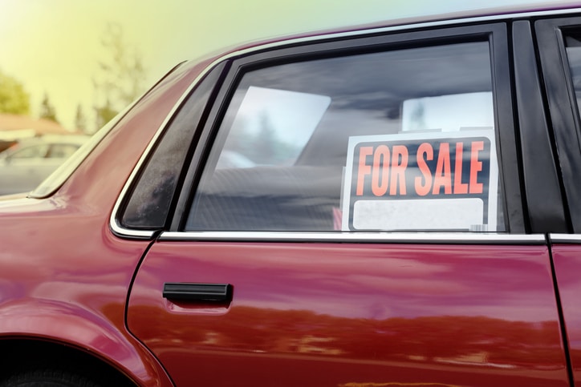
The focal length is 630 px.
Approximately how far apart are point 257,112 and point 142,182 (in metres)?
0.37

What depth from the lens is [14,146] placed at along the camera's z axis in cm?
1291

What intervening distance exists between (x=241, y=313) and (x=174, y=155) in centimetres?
48

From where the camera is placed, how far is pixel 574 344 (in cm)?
122

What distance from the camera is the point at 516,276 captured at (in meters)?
1.28

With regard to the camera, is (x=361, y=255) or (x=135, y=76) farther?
(x=135, y=76)

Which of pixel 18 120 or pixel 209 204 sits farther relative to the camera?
pixel 18 120

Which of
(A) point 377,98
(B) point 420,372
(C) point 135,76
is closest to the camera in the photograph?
(B) point 420,372

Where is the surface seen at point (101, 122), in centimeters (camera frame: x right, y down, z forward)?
(-593, -222, 1980)

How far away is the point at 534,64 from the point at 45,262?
4.22ft

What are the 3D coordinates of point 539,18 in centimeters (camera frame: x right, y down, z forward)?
(59, -41, 148)

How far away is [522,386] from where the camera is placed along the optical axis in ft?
4.05

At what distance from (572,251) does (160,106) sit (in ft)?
3.66

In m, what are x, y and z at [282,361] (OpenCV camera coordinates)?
(-0.02, 0.37, 1.39)

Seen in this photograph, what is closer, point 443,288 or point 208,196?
point 443,288

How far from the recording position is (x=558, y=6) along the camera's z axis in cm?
149

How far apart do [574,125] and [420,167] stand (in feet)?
1.13

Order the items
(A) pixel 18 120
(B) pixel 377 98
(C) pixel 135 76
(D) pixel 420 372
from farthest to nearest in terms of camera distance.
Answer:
(A) pixel 18 120, (C) pixel 135 76, (B) pixel 377 98, (D) pixel 420 372

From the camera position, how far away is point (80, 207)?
1.70 meters

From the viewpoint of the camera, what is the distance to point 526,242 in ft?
4.32

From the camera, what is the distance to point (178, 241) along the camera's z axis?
61.1 inches

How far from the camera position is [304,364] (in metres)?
1.37

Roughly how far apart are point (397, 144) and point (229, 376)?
671 millimetres
